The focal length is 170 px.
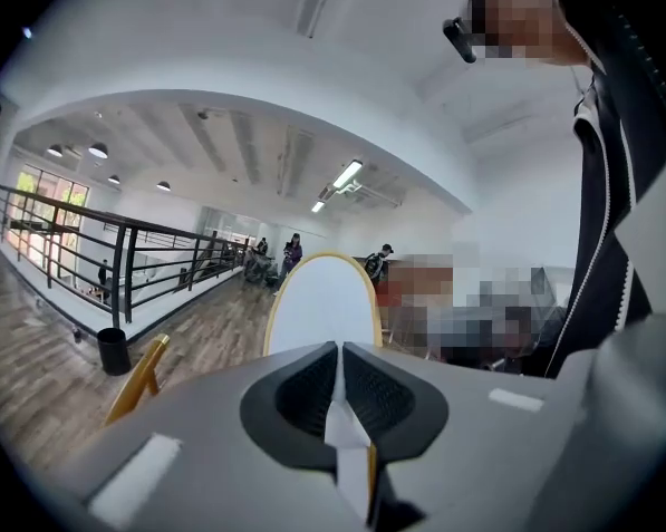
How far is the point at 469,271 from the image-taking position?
6.401 ft

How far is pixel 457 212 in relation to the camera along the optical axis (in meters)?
1.98

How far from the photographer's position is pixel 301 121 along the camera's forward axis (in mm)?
1137

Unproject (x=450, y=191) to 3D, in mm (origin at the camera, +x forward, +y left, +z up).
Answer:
(1620, -1372, 875)

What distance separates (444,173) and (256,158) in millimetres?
4917

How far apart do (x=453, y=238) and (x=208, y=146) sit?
20.843ft

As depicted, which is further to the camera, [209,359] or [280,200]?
[280,200]

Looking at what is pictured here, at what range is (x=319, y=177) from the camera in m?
4.51

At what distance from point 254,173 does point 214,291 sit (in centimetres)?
435.8

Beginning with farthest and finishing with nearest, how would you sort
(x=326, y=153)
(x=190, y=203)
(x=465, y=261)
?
(x=190, y=203), (x=326, y=153), (x=465, y=261)

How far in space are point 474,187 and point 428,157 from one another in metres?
1.02

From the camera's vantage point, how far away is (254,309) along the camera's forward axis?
2677 millimetres

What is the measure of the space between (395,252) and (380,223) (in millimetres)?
1120

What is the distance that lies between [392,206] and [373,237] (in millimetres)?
981

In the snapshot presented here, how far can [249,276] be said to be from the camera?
4.45 m

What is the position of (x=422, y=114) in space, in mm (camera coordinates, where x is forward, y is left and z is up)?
(1439, -1071, 1837)

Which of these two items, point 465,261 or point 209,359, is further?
point 465,261

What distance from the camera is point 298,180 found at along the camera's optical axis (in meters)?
4.91

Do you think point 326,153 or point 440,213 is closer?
point 440,213

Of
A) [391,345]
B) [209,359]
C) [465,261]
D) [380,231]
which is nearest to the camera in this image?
[209,359]

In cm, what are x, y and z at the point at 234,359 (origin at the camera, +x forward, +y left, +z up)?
(129.9, 89.5, -85.7)

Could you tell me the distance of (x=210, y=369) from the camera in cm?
105.7

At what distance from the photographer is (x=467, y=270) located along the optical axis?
6.469 ft
